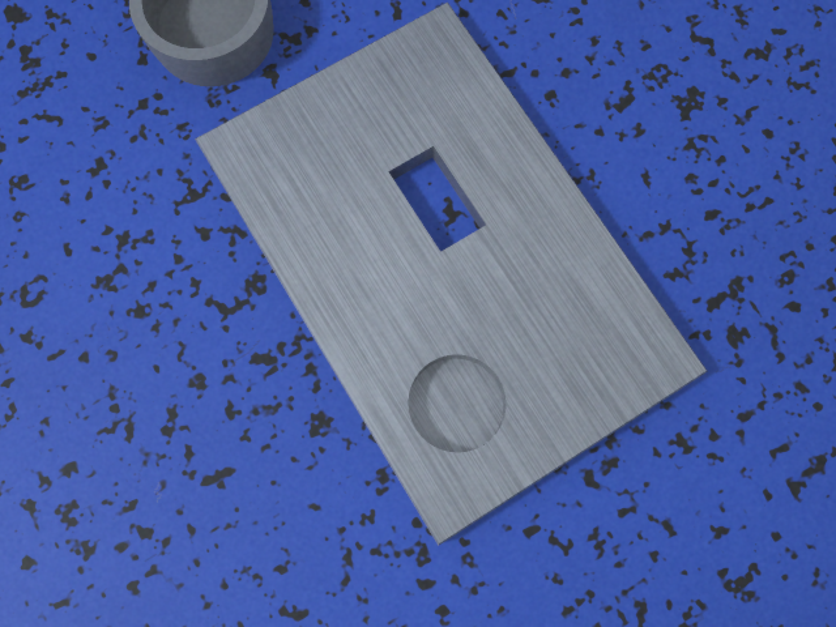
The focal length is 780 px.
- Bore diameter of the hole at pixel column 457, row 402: 3.0 cm
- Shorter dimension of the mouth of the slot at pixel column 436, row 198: 1.8 cm
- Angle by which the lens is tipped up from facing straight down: 13°
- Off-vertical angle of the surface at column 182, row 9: 90°
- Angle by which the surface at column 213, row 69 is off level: 86°
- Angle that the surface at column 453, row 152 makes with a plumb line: 90°
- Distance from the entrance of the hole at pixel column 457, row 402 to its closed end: 0.8 cm
